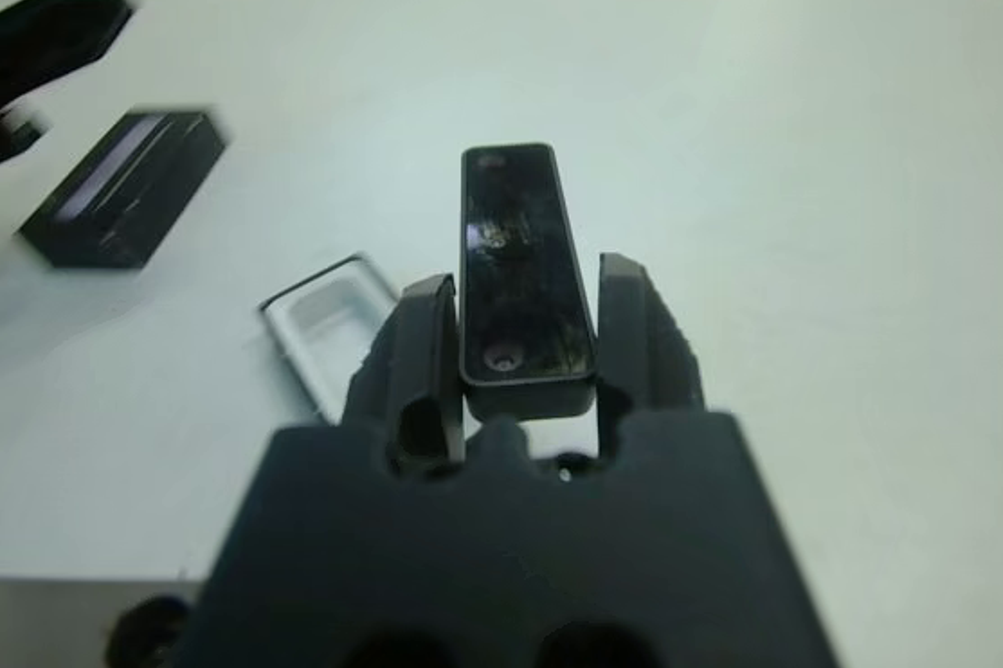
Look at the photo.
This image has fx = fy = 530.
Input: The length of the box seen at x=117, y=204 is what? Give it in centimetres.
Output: Around 11.1 cm
